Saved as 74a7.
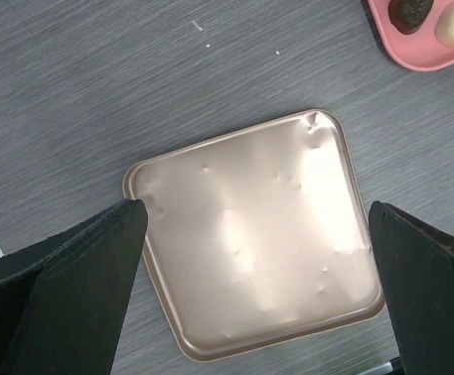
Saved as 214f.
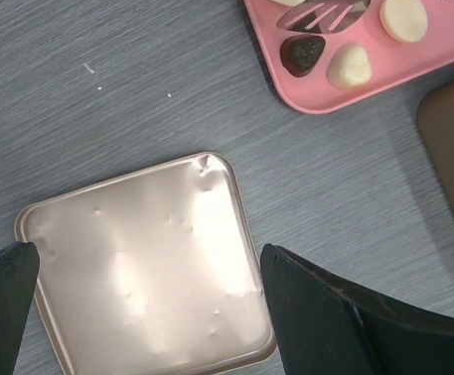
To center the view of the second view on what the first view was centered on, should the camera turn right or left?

Left

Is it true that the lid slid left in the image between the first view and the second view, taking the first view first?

Yes

